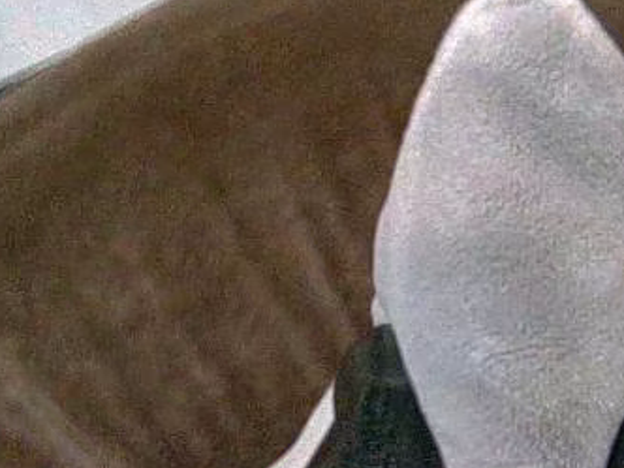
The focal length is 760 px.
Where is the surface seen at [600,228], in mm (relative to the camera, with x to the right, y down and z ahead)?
(25, -1, 63)

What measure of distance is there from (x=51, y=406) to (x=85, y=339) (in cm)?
4.6

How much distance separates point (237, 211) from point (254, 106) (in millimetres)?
62

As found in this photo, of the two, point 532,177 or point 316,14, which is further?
point 316,14

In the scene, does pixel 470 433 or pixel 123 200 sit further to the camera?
pixel 123 200

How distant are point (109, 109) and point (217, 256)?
0.110 metres

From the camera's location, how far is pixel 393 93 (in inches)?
17.30

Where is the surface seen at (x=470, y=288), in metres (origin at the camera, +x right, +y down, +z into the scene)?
(0.013, 0.005, 0.063)

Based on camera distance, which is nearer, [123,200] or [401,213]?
[401,213]

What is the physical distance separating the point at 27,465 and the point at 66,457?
2.1 centimetres

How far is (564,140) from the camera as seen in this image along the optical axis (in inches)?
2.51

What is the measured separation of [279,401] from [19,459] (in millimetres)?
153

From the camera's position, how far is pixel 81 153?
1.584 ft

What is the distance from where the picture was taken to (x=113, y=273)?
1.548 feet

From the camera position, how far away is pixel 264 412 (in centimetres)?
47.4

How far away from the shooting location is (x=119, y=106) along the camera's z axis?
1.595 ft

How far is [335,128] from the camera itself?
0.450 m

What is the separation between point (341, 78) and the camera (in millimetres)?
450

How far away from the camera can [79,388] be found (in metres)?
0.474

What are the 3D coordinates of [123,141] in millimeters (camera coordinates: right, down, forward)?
(-109, -53, 479)

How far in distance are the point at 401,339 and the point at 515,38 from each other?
0.028 m
